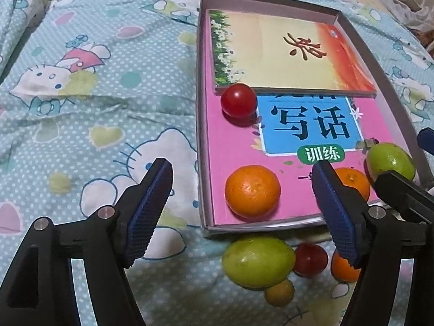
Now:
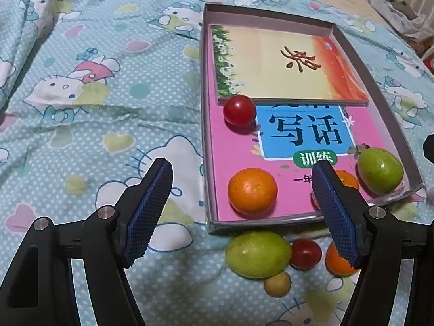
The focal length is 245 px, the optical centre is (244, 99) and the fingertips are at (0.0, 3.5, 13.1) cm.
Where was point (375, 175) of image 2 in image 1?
[386, 172]
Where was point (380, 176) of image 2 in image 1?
[392, 173]
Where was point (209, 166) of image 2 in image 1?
[204, 163]
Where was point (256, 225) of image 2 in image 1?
[256, 229]
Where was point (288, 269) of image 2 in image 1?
[291, 276]
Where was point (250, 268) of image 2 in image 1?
[249, 277]
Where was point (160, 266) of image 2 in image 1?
[149, 276]
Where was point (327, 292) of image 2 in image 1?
[332, 299]
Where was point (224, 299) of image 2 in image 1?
[220, 310]
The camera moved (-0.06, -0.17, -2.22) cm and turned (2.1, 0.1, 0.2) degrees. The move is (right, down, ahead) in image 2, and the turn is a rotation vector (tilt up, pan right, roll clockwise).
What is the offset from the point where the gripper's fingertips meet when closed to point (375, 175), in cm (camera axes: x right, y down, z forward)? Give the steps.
Same point in image 1: (386, 172)
Lens distortion: too large to triangulate
Estimated depth: about 20.3 cm
Right of the camera: about 12.6 cm
Down from the camera: about 7.3 cm
From the fingertips = (right, down, depth) - fingertips = (12.6, 7.3, 20.3) - (0.0, 3.5, 13.1) = (12.6, 3.8, 7.2) cm
Is that point where the fingertips would close? no
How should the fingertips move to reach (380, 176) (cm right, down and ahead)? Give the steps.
Same point in image 1: (392, 173)
Lens distortion: too large to triangulate
Estimated depth: about 19.9 cm
Right of the camera: about 13.0 cm
Down from the camera: about 7.3 cm
From the fingertips = (right, down, depth) - fingertips = (13.0, 7.3, 19.9) - (0.0, 3.5, 13.1) = (13.0, 3.8, 6.8) cm
Is that point where the fingertips would close? no
